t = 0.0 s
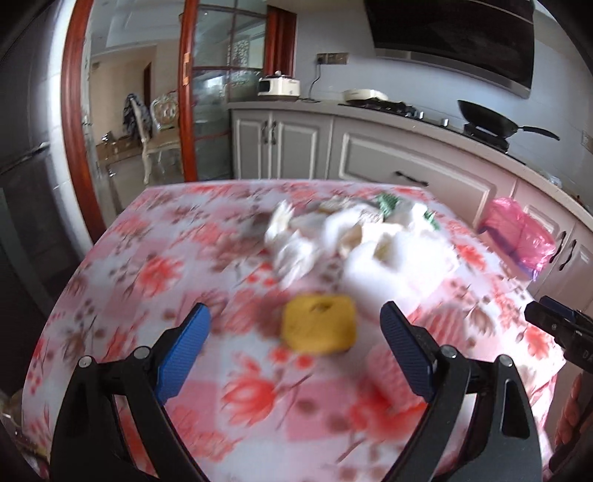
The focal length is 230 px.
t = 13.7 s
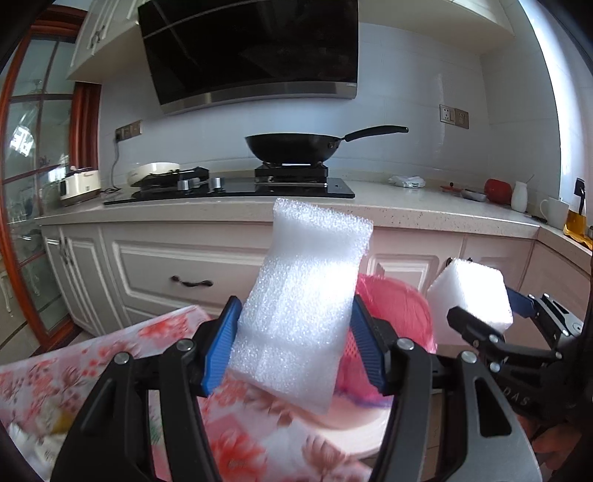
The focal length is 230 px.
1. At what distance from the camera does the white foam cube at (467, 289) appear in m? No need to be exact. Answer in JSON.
{"answer_m": 0.14}
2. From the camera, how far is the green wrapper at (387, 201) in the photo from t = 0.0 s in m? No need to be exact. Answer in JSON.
{"answer_m": 0.44}
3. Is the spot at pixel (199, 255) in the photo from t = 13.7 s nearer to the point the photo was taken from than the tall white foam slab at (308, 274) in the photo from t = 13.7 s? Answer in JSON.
{"answer": false}
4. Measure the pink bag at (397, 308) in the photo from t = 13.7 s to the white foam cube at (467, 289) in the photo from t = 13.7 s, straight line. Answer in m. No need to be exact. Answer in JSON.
{"answer_m": 0.26}
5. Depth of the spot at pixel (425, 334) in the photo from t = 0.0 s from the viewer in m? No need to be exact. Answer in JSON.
{"answer_m": 0.08}
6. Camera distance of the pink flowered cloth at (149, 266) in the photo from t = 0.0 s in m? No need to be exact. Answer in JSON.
{"answer_m": 0.28}
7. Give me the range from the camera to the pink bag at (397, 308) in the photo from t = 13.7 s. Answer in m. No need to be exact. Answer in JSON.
{"answer_m": 0.39}
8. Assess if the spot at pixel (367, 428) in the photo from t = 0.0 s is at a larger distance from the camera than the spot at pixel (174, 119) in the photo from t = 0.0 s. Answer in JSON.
{"answer": false}
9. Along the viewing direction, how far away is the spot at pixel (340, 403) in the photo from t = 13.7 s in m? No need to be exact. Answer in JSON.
{"answer_m": 0.25}
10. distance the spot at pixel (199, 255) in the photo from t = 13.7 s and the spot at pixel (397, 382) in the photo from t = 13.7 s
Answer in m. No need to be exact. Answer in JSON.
{"answer_m": 0.54}
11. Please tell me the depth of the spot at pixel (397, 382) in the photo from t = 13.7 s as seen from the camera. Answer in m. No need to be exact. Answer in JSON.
{"answer_m": 0.06}
